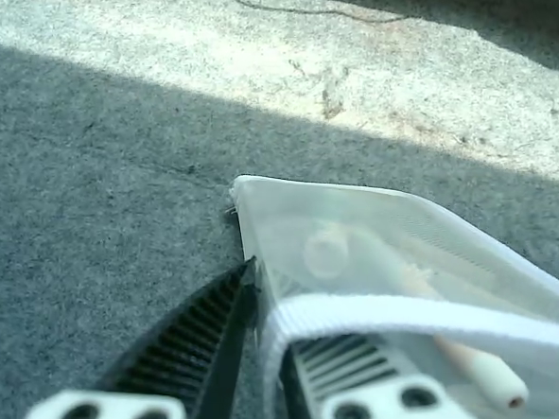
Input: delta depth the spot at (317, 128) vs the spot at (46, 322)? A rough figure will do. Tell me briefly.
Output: The spot at (317, 128) is 44 mm farther back.
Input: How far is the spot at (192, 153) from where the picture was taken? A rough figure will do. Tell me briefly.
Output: 315 mm from the camera.
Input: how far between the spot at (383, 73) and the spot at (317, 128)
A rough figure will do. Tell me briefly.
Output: Just about 73 mm.
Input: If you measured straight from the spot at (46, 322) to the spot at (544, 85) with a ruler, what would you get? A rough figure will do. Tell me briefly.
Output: Roughly 395 mm.
